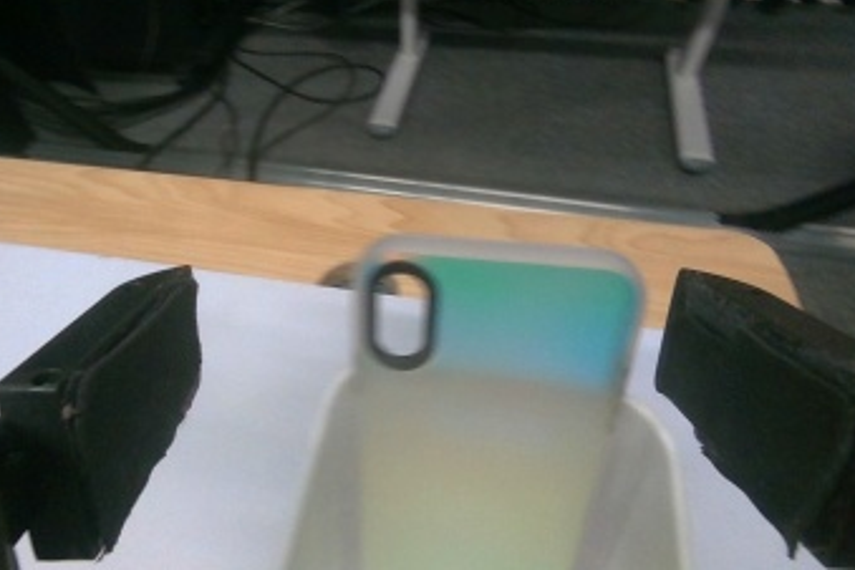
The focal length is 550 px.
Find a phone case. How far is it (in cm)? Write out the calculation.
Location: (467, 430)
Opposite edges: (344, 385), (604, 446)
Span in the image = √((604 − 344)² + (446 − 385)²) = 267 px
Physical span ≈ 7.6 cm
Depth = focal length × physical span ÷ span in the image = 550 × 7.6 ÷ 267 = 15.7 cm
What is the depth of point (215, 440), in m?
0.254
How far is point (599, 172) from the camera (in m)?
1.297
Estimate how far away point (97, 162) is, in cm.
139.3
